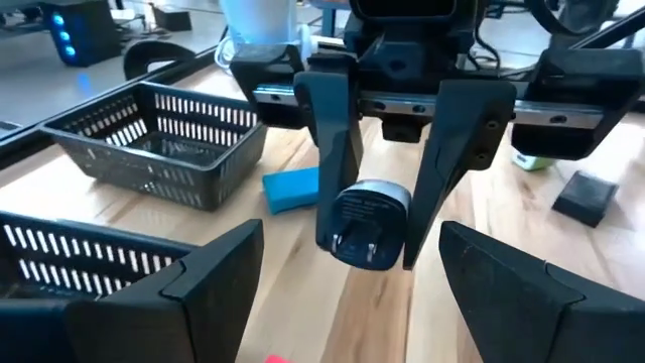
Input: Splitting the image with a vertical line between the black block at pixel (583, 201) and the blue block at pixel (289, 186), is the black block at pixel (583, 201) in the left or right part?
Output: right
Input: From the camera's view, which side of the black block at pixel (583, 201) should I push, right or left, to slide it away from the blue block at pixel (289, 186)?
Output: left
